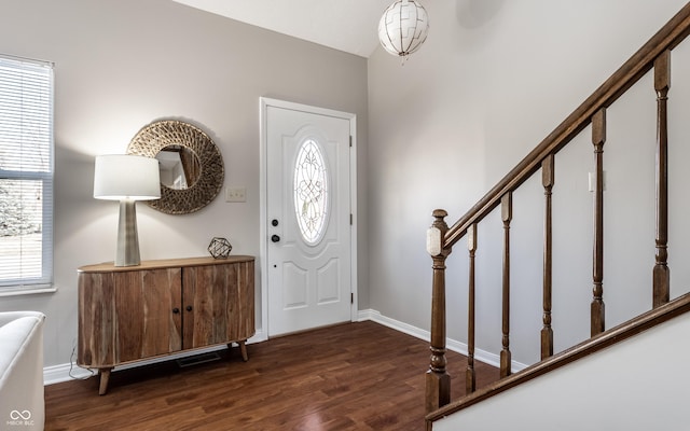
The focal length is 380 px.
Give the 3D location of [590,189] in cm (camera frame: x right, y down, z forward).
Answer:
(144, -15, 223)

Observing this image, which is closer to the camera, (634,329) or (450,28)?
(634,329)

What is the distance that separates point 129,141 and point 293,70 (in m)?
1.56

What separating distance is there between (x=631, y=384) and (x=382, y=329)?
274 cm

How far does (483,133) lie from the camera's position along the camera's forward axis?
2850mm

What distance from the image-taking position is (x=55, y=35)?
8.35 ft

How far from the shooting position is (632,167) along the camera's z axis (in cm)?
209

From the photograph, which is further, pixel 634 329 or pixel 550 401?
pixel 550 401

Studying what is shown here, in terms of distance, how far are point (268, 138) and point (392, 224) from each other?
1.42 meters

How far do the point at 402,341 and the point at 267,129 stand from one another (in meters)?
2.21

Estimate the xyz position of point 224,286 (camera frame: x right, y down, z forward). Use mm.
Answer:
(-874, 513, 2760)

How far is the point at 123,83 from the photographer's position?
2773 mm

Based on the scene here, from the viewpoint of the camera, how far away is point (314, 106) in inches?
143

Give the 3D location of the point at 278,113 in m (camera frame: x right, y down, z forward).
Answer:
(-0.60, -0.92, 3.44)

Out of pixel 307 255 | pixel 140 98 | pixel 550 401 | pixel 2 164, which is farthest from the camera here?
pixel 307 255

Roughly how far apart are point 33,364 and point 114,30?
7.58ft

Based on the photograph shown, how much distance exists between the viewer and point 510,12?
2.66 meters

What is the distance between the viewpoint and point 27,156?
8.14 feet

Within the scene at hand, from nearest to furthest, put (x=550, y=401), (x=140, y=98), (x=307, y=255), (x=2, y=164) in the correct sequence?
(x=550, y=401) < (x=2, y=164) < (x=140, y=98) < (x=307, y=255)

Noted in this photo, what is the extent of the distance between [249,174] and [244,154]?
17 cm

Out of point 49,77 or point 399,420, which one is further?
point 49,77

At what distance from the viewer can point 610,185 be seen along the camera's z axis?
85.4 inches

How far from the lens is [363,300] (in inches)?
157
